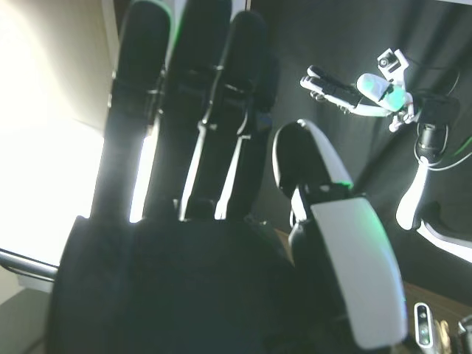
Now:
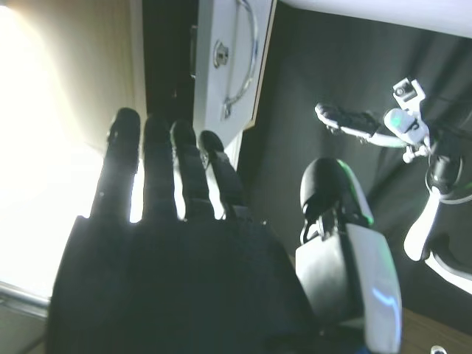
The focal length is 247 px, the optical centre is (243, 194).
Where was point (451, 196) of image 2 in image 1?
[439, 164]
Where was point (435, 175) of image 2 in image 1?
[423, 144]
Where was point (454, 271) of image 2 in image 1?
[444, 238]
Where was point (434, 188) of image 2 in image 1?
[422, 157]
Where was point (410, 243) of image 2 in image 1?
[401, 212]
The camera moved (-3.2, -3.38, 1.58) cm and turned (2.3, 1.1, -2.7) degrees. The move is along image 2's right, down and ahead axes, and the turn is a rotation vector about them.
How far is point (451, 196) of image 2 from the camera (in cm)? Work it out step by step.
Match in image 1: (439, 164)
Lens distortion: too large to triangulate
Estimated depth ≈ 51.2 cm
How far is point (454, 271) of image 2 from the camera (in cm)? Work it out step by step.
Match in image 1: (444, 238)
Lens distortion: too large to triangulate
Estimated depth ≈ 53.1 cm
